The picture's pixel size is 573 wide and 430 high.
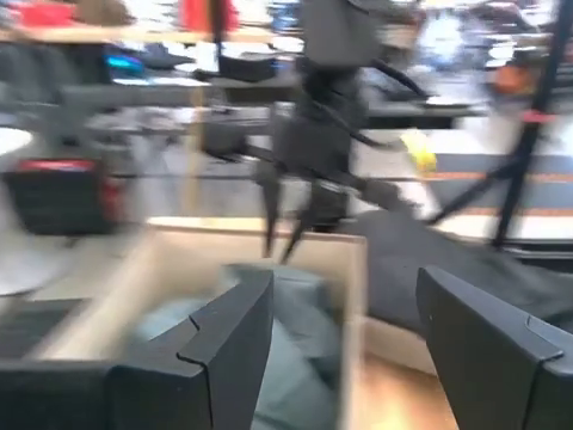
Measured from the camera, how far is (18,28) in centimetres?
221.8

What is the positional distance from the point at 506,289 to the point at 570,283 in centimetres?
16.0

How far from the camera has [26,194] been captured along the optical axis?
83.19 inches

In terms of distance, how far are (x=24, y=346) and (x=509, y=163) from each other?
1.041m

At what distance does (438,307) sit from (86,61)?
278.2cm

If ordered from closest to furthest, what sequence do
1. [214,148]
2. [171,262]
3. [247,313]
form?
[247,313], [214,148], [171,262]

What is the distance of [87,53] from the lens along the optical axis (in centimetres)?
238.7

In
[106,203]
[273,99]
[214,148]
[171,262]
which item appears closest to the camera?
[214,148]

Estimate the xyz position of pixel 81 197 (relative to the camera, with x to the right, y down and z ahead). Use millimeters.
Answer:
(-1075, -90, 2110)

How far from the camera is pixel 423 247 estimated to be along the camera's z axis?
0.641m

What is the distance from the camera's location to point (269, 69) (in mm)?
1083

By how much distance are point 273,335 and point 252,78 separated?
2.852ft

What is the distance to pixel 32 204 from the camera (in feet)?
7.038

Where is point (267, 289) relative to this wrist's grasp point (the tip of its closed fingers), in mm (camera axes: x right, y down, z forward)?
(-22, -2, -15)

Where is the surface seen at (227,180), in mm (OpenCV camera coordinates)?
(-395, -229, 2656)

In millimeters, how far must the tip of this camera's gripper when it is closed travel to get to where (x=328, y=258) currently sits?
409

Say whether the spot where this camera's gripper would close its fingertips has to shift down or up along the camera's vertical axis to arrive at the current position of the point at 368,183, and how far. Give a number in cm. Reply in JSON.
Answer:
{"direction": "up", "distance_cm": 4.9}

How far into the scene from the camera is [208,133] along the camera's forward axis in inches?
13.58

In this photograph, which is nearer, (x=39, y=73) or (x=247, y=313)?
(x=247, y=313)

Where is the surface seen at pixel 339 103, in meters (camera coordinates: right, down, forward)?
(0.045, -0.095, 0.326)

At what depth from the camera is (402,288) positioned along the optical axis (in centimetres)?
57.0

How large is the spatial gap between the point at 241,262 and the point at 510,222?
1.827 ft

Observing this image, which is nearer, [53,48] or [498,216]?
[498,216]

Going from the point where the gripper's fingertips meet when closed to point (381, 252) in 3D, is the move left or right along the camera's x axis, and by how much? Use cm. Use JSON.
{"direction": "right", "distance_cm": 14.1}

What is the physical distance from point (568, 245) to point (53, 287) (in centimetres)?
202.1

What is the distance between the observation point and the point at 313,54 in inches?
10.76

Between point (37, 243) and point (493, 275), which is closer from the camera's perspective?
point (493, 275)
